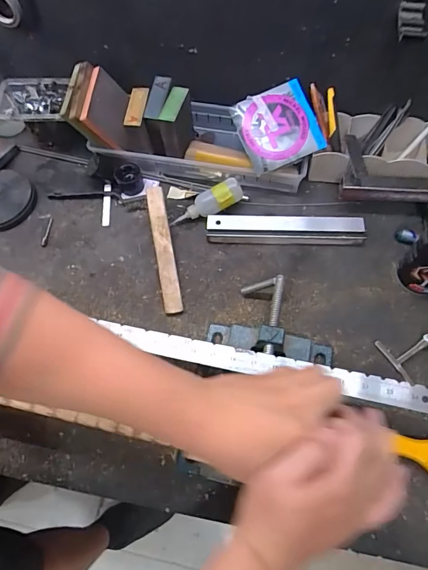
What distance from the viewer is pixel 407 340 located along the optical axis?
492 mm

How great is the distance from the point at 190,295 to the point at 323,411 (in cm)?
25.7

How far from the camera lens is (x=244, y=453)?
329mm

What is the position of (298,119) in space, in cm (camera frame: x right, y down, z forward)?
(12.2, -24.0, 54.7)

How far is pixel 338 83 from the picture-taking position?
546 mm

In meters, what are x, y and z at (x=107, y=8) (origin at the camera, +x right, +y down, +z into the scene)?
(-0.146, -0.382, 0.521)

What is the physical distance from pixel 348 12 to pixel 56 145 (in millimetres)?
483

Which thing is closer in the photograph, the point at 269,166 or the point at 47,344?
the point at 47,344

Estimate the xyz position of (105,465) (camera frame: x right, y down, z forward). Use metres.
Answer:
(-0.130, 0.217, 0.455)

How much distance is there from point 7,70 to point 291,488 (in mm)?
729

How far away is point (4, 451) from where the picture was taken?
0.464 m

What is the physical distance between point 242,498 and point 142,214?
1.389ft

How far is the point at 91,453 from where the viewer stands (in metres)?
0.461

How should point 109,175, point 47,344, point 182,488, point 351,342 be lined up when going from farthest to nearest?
1. point 109,175
2. point 351,342
3. point 182,488
4. point 47,344

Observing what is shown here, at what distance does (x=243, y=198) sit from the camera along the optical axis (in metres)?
0.591

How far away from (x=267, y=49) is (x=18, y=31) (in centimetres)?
36.1

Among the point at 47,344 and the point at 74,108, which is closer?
the point at 47,344

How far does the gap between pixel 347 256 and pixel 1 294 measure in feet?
1.483

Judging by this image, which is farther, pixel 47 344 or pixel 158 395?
pixel 158 395

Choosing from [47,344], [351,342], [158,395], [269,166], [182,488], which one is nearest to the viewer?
[47,344]

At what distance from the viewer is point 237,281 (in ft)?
1.793

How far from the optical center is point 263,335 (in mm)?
458

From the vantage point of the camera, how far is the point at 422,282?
494 millimetres
